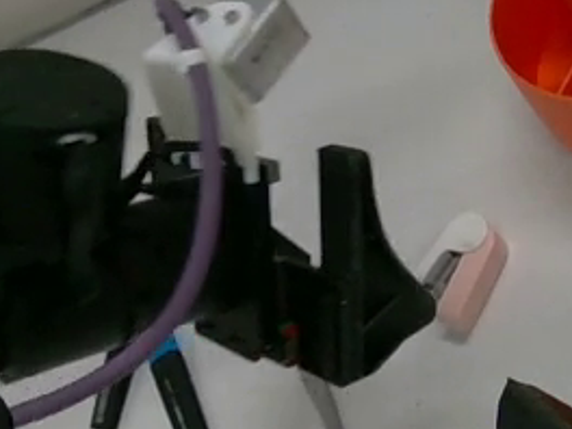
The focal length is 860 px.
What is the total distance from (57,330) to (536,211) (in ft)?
1.025

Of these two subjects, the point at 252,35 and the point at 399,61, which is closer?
the point at 252,35

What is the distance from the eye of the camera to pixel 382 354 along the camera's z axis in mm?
387

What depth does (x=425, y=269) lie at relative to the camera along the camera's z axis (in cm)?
50.9

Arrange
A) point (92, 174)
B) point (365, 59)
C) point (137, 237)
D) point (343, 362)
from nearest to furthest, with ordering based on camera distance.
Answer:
point (92, 174)
point (137, 237)
point (343, 362)
point (365, 59)

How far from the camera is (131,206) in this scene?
1.071 feet

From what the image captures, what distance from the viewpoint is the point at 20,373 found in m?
0.315

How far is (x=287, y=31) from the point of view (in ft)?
1.155

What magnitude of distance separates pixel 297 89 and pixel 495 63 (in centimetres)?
16.4

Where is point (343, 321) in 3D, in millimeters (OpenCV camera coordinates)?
(24, 45, 354)

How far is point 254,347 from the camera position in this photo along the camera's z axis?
1.226 feet

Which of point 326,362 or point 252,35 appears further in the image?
point 326,362

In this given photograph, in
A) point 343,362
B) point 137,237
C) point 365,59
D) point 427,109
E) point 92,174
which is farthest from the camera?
point 365,59

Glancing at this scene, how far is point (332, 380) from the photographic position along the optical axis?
364mm

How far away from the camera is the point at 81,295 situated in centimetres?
31.0

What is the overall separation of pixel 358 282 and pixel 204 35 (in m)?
0.116

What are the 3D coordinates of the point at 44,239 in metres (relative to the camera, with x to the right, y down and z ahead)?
(-0.080, 0.009, 0.285)

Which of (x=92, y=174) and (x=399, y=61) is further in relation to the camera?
(x=399, y=61)

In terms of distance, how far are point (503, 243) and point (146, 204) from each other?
0.255 meters

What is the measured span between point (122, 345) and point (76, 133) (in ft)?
0.324

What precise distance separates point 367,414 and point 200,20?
27.3 cm

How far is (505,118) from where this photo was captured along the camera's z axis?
1.829 ft

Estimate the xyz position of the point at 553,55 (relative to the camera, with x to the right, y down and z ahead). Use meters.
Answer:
(0.154, -0.091, 0.504)
